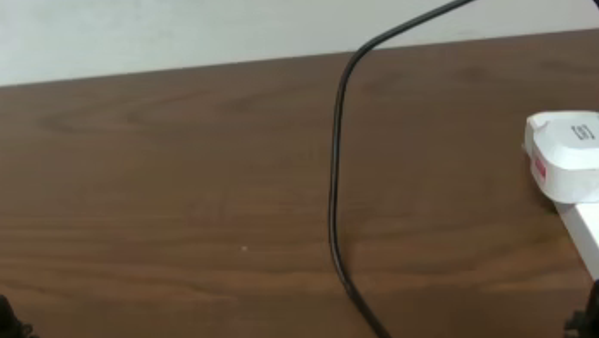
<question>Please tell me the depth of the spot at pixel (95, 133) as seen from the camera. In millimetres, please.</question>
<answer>around 531mm</answer>
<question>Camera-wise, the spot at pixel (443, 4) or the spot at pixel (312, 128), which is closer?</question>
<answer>the spot at pixel (312, 128)</answer>
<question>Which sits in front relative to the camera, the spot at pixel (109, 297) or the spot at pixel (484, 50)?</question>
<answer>the spot at pixel (109, 297)</answer>
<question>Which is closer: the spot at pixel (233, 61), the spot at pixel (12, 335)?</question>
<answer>the spot at pixel (12, 335)</answer>
